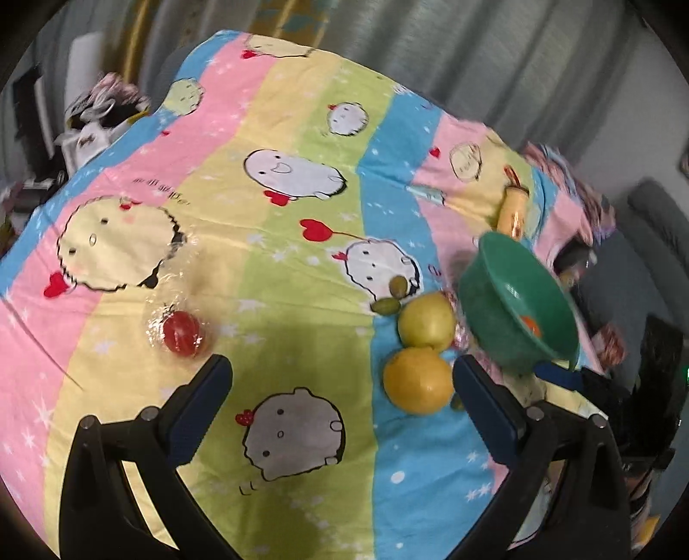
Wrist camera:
<question>camera to the plastic-wrapped red fruit near <183, 334> distance pls
Give it in centimetres.</question>
<answer>15.0 centimetres.</answer>
<question>How far away does the surface at <529, 348> sit from the point where this was shot, in centimetres?</question>
<answer>21.8 centimetres.</answer>
<question>Could you check if the striped cartoon bedspread near <302, 129> is closer to the camera than 100 centimetres? True or false?</question>
<answer>True.</answer>
<question>Does the camera see the surface at <484, 455> from a shorter distance than the surface at <271, 244>? True or false?</question>
<answer>True.</answer>
<question>What distance is the surface at <342, 325> from the camera at, in centimetres?</question>
<answer>23.1 centimetres.</answer>
<question>Depth of the surface at <358, 254> from the viewer, in centimetres?</question>
<answer>30.7 centimetres.</answer>
